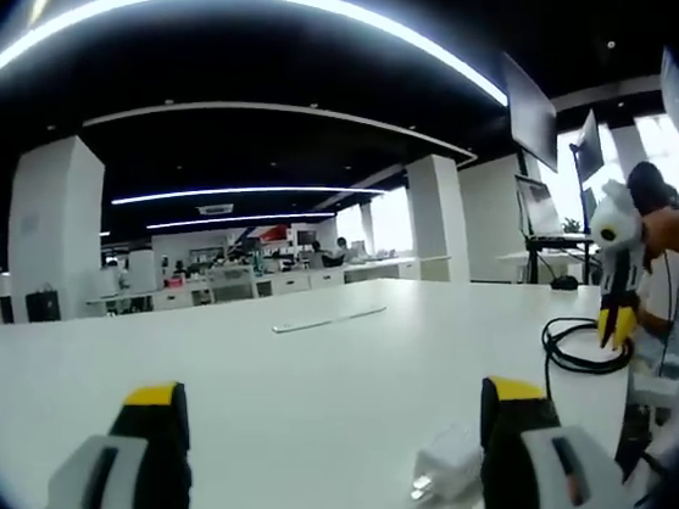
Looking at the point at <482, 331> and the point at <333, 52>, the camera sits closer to the point at <482, 331>.
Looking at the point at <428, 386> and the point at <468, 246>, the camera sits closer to the point at <428, 386>.
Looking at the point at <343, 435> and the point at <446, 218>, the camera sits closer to the point at <343, 435>.
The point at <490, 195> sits 4.6 m from the camera.
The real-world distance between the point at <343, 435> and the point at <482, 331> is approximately 0.3 m.
